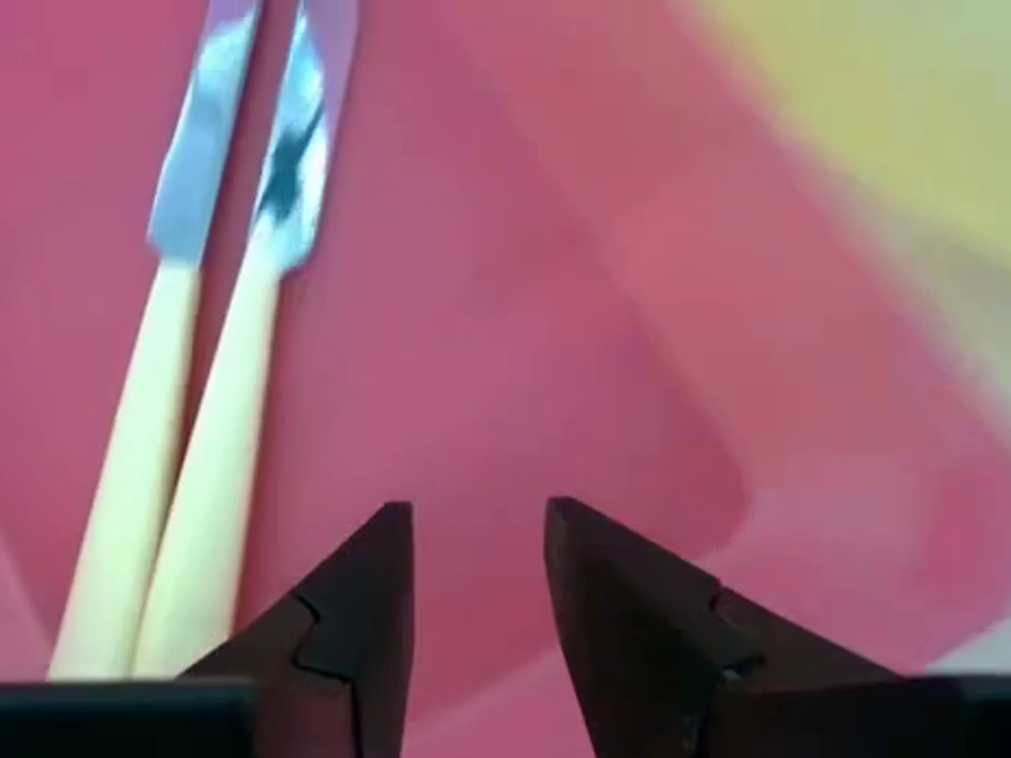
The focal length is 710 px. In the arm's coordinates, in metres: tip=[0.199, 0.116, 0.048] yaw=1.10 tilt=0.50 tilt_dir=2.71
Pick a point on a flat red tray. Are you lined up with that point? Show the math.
Flat red tray: pixel (533, 306)
Where the gripper would land: (456, 520)
Offset right in the picture ≈ 0.020 m
Offset up in the picture ≈ 0.052 m
Picture right, in the arm's axes = (cos(yaw), sin(yaw)) = (cos(1.10), sin(1.10)) = (0.454, 0.891)
Picture up, in the arm's axes = (-sin(yaw), cos(yaw)) = (-0.891, 0.454)
Move = offset right × picture right + offset up × picture up = 0.020 × (0.454, 0.891) + 0.052 × (-0.891, 0.454) = (-0.037, 0.041) m
Target = tip + move = (0.199, 0.116) + (-0.037, 0.041) = (0.162, 0.157) m
Distance to move = √((-0.037)² + 0.041²) = 0.055 m
Lined up (within 0.02 m)? 0.055 ≥ 0.02, so no
